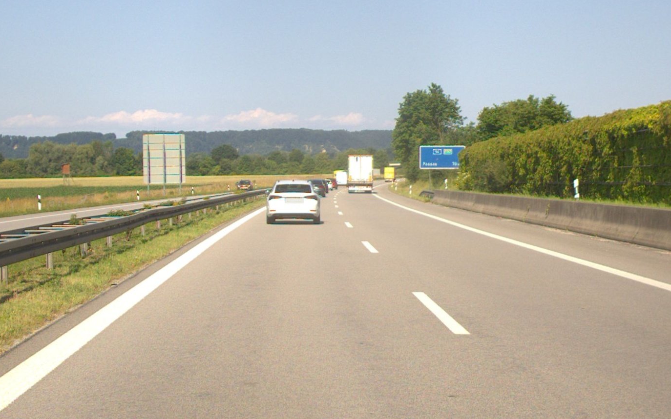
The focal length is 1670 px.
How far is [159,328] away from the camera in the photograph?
55.9 feet

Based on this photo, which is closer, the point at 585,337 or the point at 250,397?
the point at 250,397

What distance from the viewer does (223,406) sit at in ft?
37.2

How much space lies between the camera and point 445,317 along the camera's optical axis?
61.1ft

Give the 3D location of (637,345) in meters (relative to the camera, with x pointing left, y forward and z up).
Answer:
(-2.82, 15.69, -1.26)

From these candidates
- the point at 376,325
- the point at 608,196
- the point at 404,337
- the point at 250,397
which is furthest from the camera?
the point at 608,196

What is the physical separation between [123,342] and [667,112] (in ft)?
106

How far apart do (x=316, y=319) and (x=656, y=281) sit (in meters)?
8.31

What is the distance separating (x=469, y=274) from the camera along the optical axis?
2602 centimetres

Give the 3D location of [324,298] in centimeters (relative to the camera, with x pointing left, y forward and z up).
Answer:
(14, 2082, -111)

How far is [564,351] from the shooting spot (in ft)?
49.4

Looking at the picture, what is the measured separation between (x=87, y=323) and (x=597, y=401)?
23.9ft

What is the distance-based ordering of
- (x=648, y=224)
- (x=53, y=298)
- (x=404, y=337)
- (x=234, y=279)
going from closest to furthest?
(x=404, y=337), (x=53, y=298), (x=234, y=279), (x=648, y=224)

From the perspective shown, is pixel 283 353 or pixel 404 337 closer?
pixel 283 353

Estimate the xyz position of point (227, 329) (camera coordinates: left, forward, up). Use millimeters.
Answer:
(1095, 17042, -1213)

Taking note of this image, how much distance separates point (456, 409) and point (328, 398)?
1024 mm

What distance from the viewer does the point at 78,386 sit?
1240 cm

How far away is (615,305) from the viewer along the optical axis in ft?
66.5

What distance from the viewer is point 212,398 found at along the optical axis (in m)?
11.8

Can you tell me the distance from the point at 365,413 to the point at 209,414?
104 cm

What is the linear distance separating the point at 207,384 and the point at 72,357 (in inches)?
85.9

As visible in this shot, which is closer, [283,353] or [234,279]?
[283,353]

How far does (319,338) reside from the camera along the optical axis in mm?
16054
